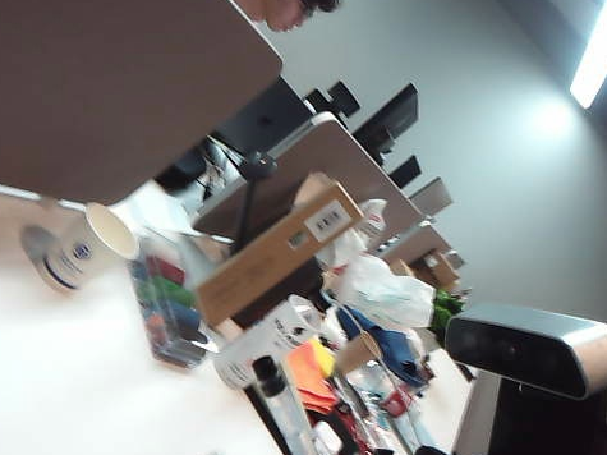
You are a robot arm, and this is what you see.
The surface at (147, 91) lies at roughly 25.8 in from the camera.
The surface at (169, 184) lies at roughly 45.1 in from the camera.
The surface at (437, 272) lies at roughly 114.3 in from the camera.
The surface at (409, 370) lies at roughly 57.0 in from the camera.
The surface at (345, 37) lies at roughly 190.0 in from the camera.
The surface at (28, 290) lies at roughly 24.4 in from the camera.
